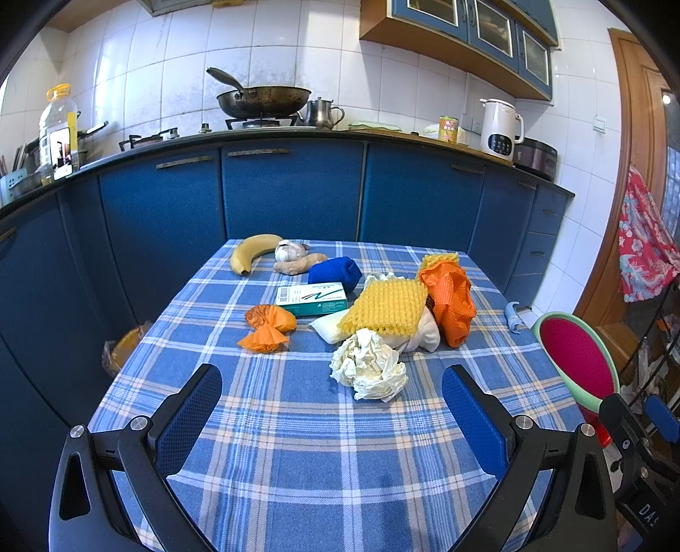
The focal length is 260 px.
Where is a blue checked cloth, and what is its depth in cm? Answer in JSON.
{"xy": [291, 464], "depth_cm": 17.2}
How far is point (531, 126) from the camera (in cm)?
103.5
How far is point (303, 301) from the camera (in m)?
0.327
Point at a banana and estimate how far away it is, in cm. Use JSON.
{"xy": [260, 244], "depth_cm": 47.7}
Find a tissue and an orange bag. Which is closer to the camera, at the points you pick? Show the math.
Tissue: pixel (364, 363), depth: about 22.5 cm
Orange bag: pixel (270, 321), depth: about 29.8 cm
Comparison: 22.5 < 29.8
Closer to the camera: tissue
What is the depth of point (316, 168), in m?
0.633
